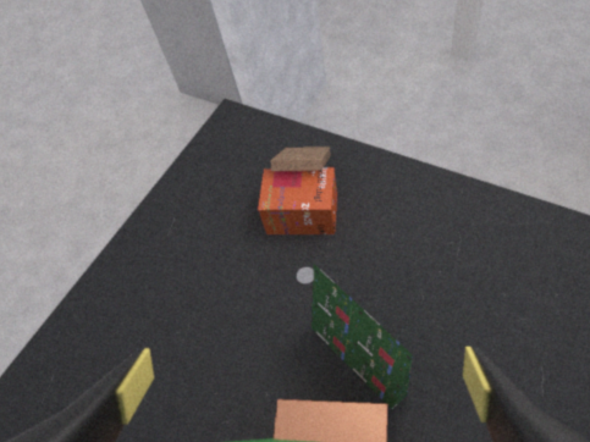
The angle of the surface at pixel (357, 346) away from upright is 10°.
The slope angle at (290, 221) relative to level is 90°.
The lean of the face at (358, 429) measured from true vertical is 90°.
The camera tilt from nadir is 36°.
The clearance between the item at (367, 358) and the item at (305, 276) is 4.3 centimeters.
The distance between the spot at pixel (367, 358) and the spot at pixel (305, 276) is 13.5 centimeters.
